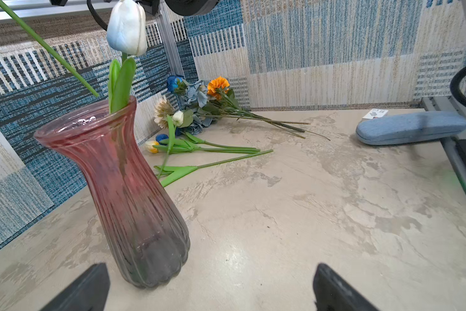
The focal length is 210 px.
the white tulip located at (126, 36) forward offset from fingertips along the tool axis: 5.0 in
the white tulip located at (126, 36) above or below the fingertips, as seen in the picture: Above
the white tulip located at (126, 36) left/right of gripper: Left
